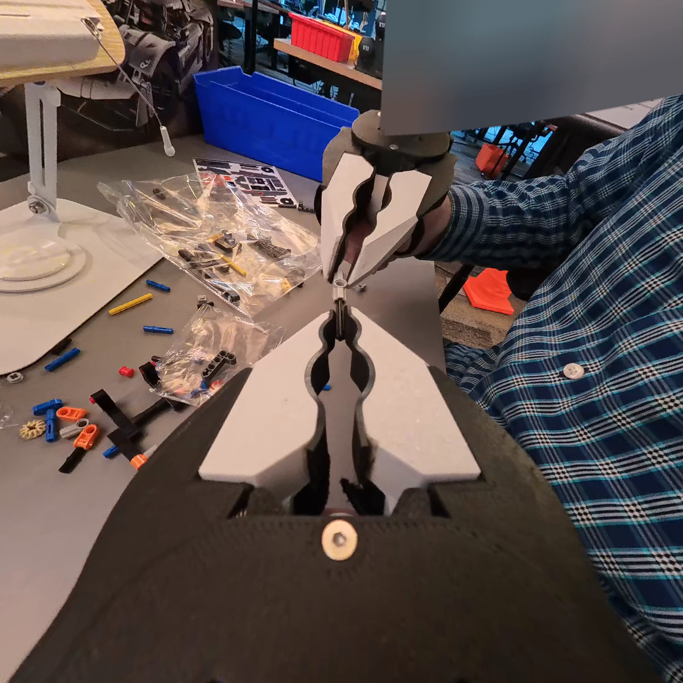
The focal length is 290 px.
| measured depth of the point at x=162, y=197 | 38.3 centimeters. |
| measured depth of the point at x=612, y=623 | 4.3 centimeters. |
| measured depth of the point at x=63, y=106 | 37.9 centimeters. |
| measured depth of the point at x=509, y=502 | 5.8 centimeters. |
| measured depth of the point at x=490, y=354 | 32.7 centimeters. |
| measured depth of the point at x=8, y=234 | 28.3 centimeters. |
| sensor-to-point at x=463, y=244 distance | 33.7 centimeters. |
